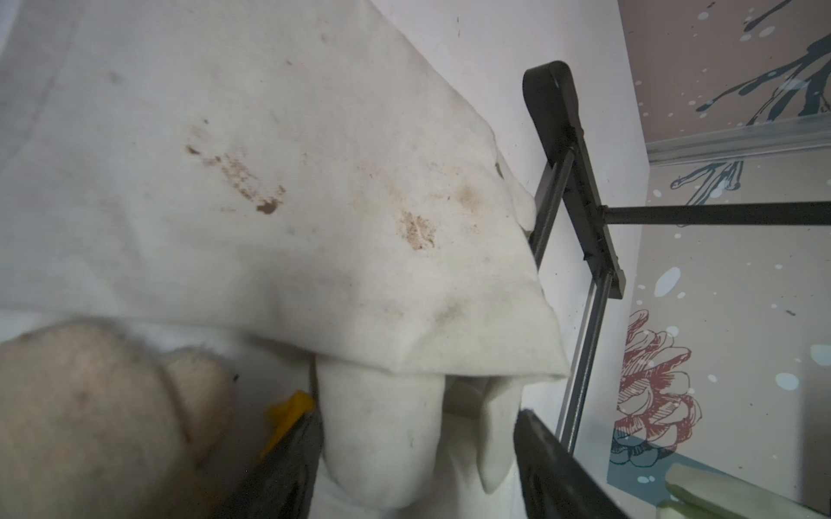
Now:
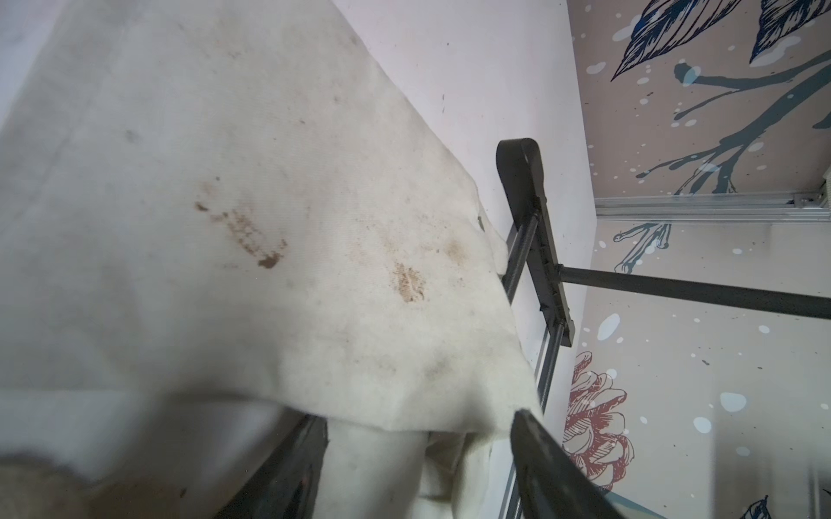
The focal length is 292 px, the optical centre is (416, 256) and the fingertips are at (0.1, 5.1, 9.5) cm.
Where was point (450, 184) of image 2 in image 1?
[461, 129]
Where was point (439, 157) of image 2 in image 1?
[447, 99]
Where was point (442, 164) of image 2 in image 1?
[451, 107]
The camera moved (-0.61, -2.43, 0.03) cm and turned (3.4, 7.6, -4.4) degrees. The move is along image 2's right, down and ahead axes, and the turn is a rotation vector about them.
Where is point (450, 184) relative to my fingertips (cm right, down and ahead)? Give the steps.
Same point in image 1: (461, 129)
Lens distortion: small, but non-square pixels can throw off triangulation
Depth by eye ~ 16.4 cm
Right of the camera ~ 1.9 cm
Down from the camera ~ -3.8 cm
From the fingertips = (right, down, depth) - fingertips = (1.9, -3.8, 16.4) - (0.1, 5.1, 9.5) = (1.8, -8.9, 6.9) cm
Would closing now pinch that exact spot? no
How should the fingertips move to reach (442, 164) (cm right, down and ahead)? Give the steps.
Same point in image 1: (451, 107)
Lens distortion: small, but non-square pixels can throw off triangulation
Depth by eye ~ 16.0 cm
Right of the camera ~ 1.4 cm
Down from the camera ~ -4.7 cm
From the fingertips = (right, down, depth) - fingertips = (1.4, -4.7, 16.0) - (0.1, 5.1, 9.5) = (1.3, -9.8, 6.5) cm
Would closing now pinch that exact spot? no
